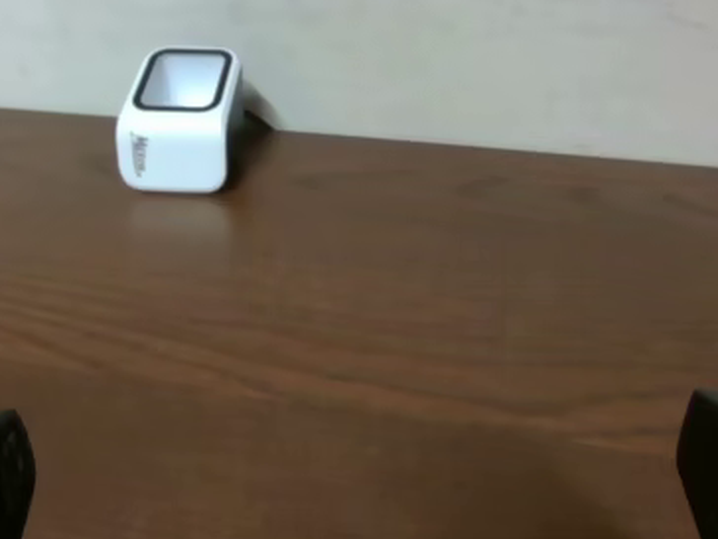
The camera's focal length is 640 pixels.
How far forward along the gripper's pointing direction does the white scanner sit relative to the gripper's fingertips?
roughly 39.3 centimetres
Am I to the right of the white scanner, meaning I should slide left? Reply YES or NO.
YES
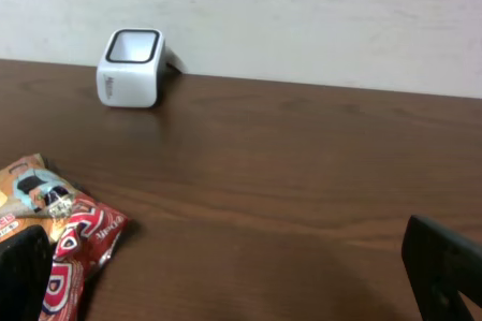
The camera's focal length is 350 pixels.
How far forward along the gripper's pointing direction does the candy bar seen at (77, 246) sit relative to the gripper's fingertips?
roughly 11.5 centimetres
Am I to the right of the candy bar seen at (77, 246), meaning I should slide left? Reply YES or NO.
YES
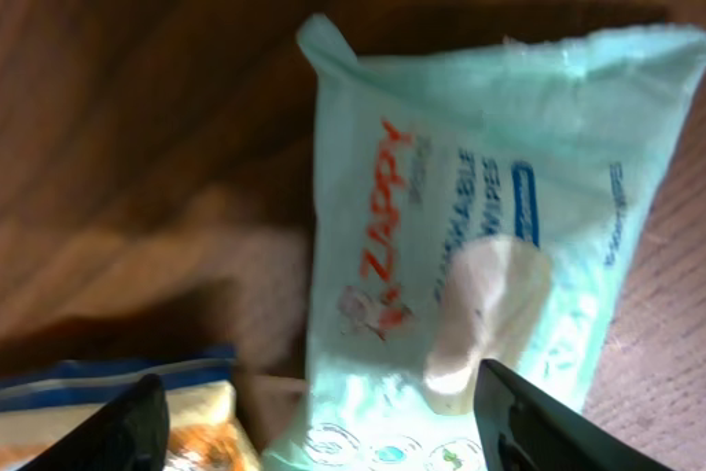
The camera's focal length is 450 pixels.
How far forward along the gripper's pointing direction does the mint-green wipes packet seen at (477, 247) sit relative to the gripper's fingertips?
roughly 1.2 centimetres
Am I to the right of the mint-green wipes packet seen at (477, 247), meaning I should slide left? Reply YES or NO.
NO
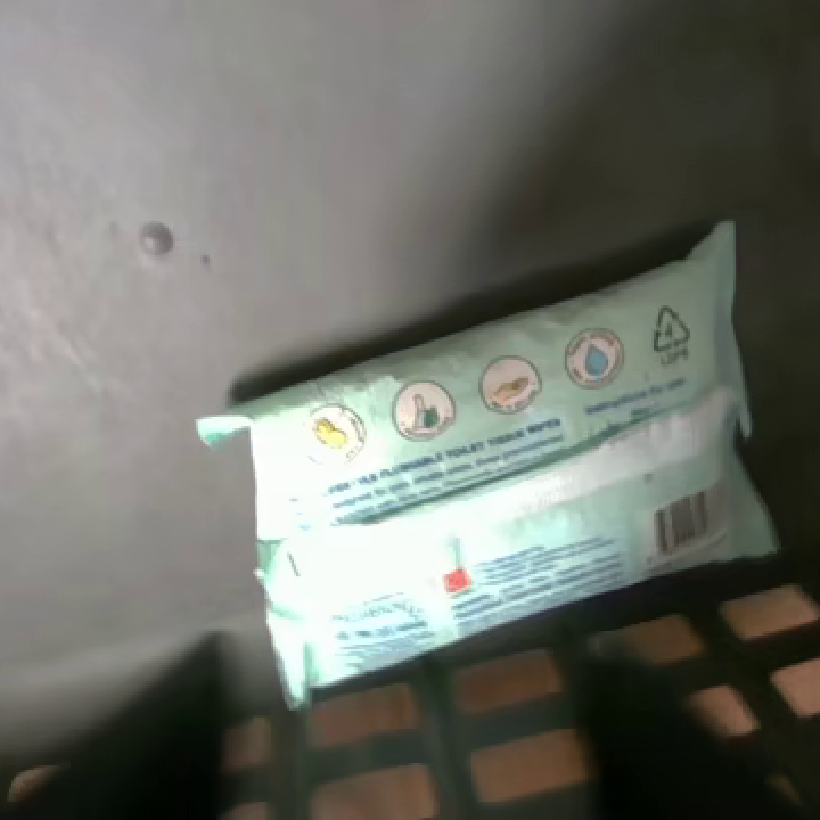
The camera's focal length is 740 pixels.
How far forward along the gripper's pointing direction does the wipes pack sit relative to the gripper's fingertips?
roughly 6.3 centimetres
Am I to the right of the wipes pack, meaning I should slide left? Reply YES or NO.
NO
